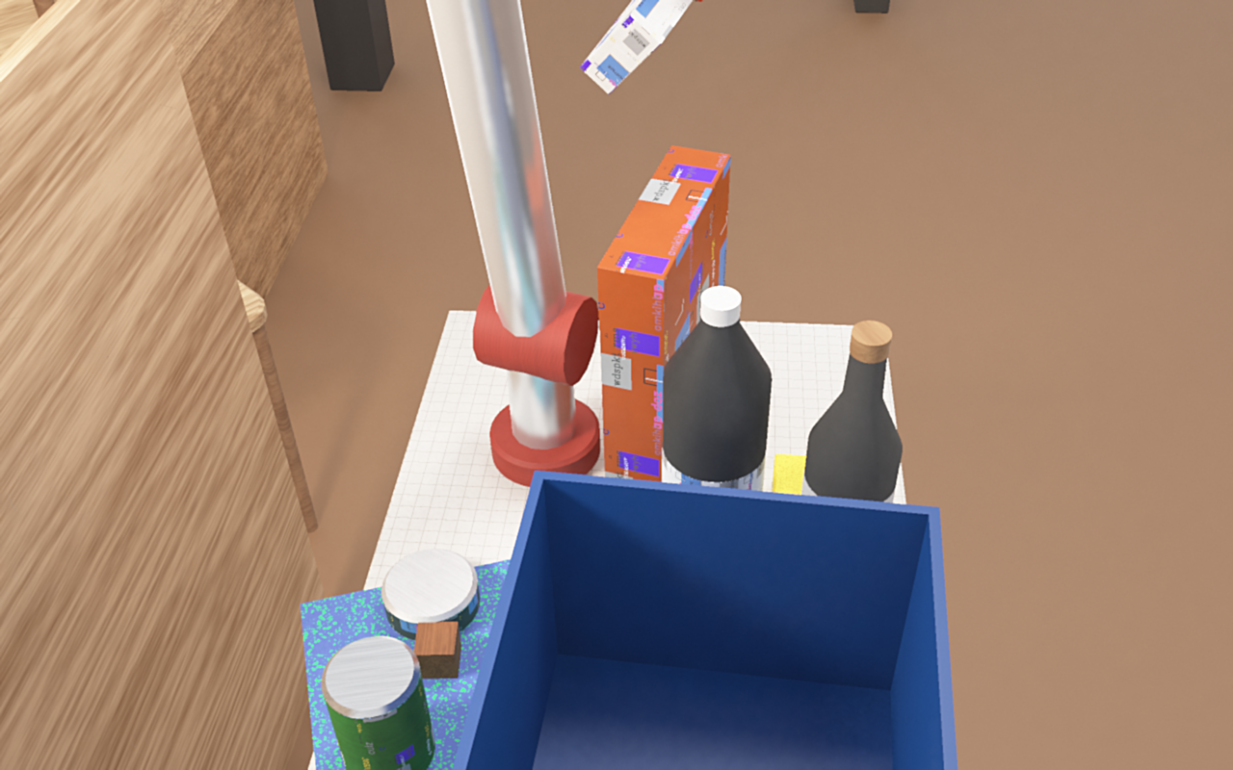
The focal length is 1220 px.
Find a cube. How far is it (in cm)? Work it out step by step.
Position in the image: (438, 649)
Edge pixels: (437, 622), (437, 678)
Span in pixels = 678 - 622 = 56 px
Actual span ~ 4.7 cm
Distance = focal length * actual span / span in pixels = 1220 * 4.7 / 56 = 102.4 cm
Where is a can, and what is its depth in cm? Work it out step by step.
Position in the image: (430, 591)
Edge pixels: (383, 601), (477, 584)
Span in pixels = sqrt((477 - 383)**2 + (601 - 584)**2) = 96 px
Actual span ~ 8.3 cm
Distance = focal length * actual span / span in pixels = 1220 * 8.3 / 96 = 105.5 cm
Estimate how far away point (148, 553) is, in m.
1.251
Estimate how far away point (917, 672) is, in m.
0.877
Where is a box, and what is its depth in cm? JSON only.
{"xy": [657, 299], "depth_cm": 101.9}
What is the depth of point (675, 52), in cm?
332.1
